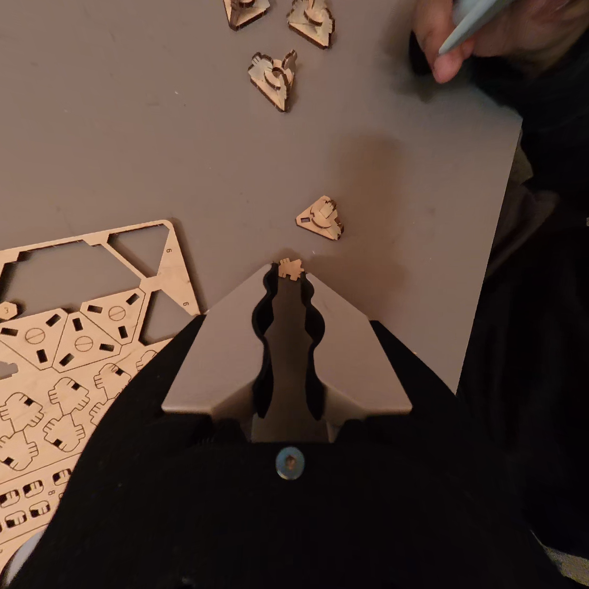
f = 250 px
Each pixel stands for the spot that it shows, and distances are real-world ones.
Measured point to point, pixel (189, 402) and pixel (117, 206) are 12.3 cm apart.
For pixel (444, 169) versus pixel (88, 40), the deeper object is pixel (444, 169).
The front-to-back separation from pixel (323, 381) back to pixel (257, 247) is 8.2 cm.
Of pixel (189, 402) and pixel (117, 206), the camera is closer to pixel (189, 402).
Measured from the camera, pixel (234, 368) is 7.5 cm away.
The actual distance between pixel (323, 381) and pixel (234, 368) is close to 2.7 cm.
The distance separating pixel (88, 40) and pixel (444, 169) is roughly 24.2 cm.
